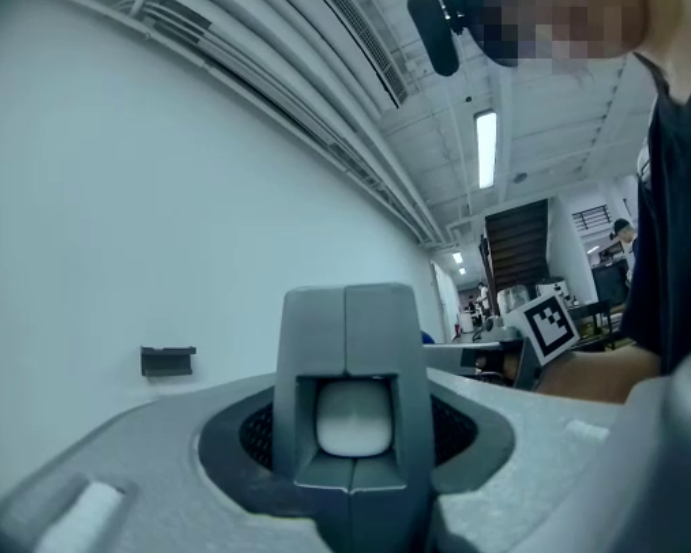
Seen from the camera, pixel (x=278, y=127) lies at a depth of 125.2 centimetres.
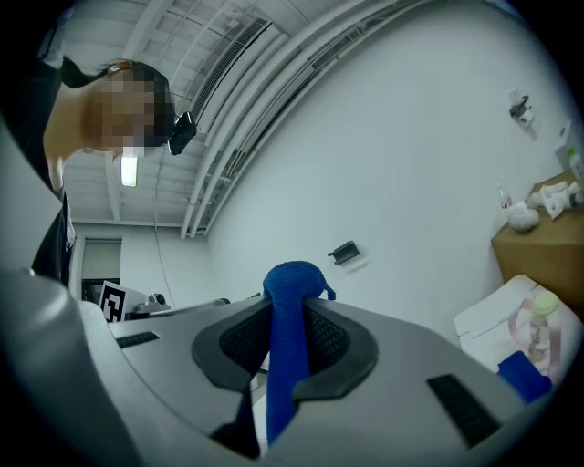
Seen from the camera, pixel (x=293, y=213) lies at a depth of 119.1 centimetres.
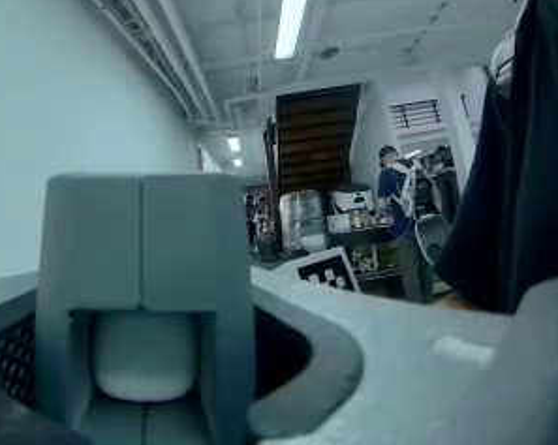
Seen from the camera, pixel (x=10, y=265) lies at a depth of 74.3 centimetres.
